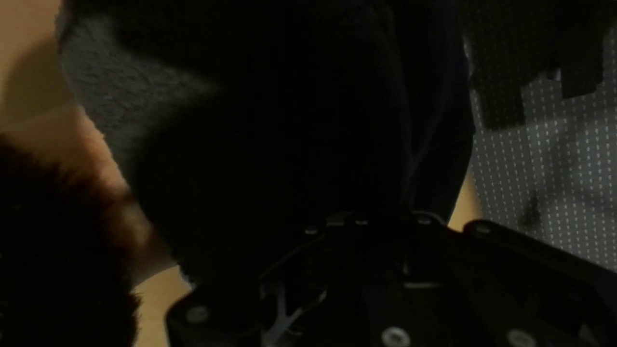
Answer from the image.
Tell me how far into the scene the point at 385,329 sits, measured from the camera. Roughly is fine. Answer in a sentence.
Measured from the camera, the point at 385,329 is 7cm away.
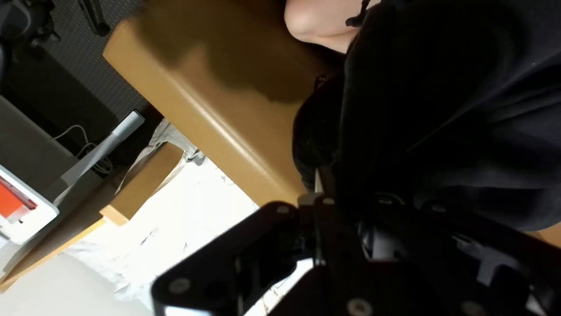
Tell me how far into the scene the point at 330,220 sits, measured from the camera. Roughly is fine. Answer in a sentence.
Measured from the camera, the point at 330,220 is 11cm away.
